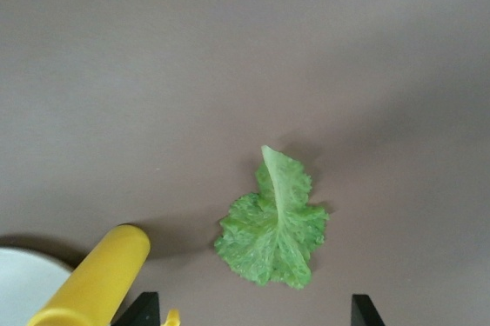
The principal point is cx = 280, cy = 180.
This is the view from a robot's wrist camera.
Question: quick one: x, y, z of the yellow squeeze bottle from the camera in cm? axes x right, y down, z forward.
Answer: [-14.0, 8.9, 23.8]

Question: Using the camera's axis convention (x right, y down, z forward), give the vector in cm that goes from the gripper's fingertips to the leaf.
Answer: [0.4, -0.6, 18.8]

